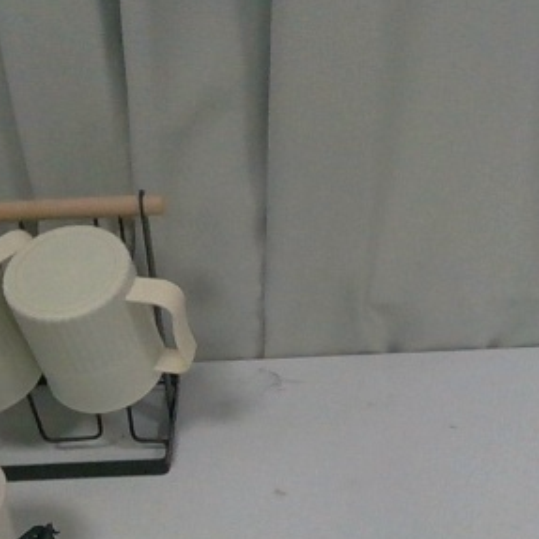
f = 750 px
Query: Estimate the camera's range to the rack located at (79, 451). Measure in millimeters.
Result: 531
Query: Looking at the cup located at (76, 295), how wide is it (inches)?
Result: 3.4
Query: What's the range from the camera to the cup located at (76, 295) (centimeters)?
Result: 41.8
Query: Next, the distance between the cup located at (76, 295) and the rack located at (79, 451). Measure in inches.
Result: 6.1
